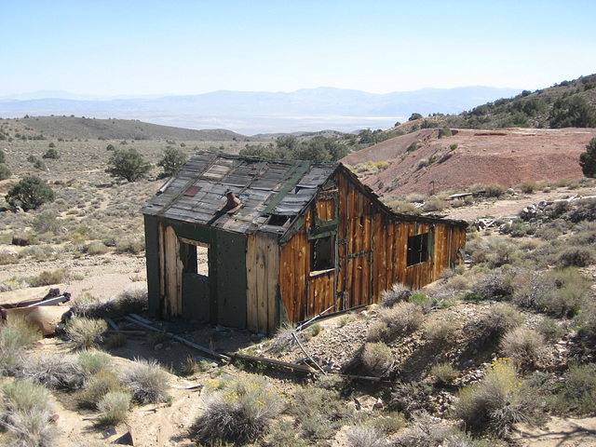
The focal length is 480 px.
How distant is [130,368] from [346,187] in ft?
17.7

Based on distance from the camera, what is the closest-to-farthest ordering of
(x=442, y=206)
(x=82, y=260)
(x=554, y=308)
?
(x=554, y=308) < (x=82, y=260) < (x=442, y=206)

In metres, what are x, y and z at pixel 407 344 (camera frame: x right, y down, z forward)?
(1.77, 1.95, 7.71)

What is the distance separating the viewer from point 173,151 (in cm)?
4591

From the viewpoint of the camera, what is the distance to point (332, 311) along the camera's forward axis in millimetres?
10211

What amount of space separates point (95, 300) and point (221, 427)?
652 cm

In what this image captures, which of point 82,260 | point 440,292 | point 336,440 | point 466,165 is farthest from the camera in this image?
point 466,165

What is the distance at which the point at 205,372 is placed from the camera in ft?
27.3

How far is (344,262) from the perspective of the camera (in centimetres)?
1030

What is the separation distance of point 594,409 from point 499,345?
1681 mm

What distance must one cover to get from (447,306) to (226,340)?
4234 mm

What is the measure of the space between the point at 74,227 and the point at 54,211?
511 centimetres

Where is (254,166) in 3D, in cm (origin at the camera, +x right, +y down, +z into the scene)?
(-100, -132, 1097)

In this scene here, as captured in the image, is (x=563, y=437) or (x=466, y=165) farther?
(x=466, y=165)

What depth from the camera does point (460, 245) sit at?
1322 centimetres

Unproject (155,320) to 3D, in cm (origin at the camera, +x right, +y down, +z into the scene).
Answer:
(-323, 221, 1085)

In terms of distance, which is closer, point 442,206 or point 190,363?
point 190,363

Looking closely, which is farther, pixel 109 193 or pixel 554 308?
pixel 109 193

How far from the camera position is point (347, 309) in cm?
1049

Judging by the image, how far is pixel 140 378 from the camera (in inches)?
277

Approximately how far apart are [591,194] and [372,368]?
50.7 ft

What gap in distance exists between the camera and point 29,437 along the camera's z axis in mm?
5559

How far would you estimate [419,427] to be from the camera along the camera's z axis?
18.6ft
